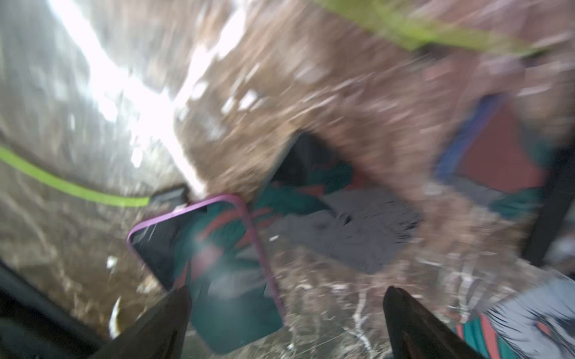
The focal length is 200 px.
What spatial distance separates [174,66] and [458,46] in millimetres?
172

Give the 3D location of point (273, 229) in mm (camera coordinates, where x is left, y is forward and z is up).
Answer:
(9, 154, -32)

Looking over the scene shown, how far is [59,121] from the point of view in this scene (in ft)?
0.311

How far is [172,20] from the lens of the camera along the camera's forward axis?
9.0cm

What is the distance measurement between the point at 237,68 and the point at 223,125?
29 mm

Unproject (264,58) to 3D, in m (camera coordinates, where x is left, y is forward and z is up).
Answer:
(0.011, 0.106, 0.062)

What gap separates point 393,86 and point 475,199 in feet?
0.498

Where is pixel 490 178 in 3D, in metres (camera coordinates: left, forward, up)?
(-0.193, 0.189, 0.006)

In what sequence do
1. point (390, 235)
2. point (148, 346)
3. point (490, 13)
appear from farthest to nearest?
1. point (390, 235)
2. point (490, 13)
3. point (148, 346)

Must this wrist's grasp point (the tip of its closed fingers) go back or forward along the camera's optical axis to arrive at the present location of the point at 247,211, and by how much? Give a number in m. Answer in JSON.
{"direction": "forward", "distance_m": 0.045}

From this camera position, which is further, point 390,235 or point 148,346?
point 390,235

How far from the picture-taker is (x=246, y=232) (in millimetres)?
143

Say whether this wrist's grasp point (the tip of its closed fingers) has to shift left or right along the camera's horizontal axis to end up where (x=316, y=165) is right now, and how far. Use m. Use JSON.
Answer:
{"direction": "right", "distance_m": 0.020}

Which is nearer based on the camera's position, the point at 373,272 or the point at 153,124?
the point at 153,124

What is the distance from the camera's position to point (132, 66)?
3.67 inches

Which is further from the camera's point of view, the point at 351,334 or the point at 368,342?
the point at 368,342

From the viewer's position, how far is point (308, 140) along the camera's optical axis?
0.415ft

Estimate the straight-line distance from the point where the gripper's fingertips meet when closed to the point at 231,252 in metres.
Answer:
0.065

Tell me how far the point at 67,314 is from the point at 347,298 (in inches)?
9.39

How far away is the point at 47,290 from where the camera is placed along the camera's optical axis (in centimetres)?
12.9

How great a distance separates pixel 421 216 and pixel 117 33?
0.250m

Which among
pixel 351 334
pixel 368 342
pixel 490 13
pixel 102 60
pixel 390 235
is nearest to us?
pixel 102 60

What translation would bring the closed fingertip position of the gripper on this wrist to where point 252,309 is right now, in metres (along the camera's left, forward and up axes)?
(0.030, 0.084, -0.053)

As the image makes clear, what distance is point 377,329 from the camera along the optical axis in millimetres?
277

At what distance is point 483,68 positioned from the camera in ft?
0.468

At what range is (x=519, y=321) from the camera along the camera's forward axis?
1.280ft

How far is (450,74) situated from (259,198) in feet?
0.502
